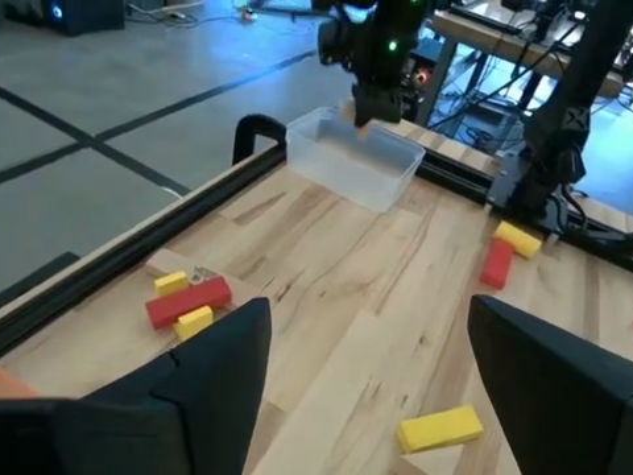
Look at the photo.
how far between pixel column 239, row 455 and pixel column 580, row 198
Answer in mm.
around 850 millimetres
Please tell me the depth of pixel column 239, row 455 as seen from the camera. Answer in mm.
around 83 millimetres
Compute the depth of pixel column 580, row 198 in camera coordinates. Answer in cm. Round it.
around 76 centimetres
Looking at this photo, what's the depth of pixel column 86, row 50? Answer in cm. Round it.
around 291 centimetres
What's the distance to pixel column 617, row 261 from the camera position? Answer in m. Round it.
around 0.63 metres
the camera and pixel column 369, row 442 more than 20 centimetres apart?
yep
